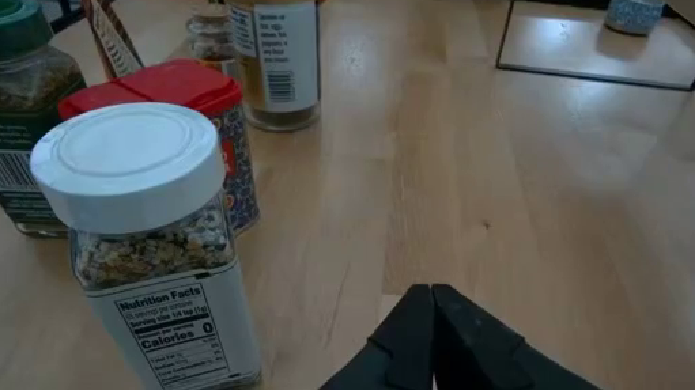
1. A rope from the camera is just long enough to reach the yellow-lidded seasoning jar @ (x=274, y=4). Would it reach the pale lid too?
yes
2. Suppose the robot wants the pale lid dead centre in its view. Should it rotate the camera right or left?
left
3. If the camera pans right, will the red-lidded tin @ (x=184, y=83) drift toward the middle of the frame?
no
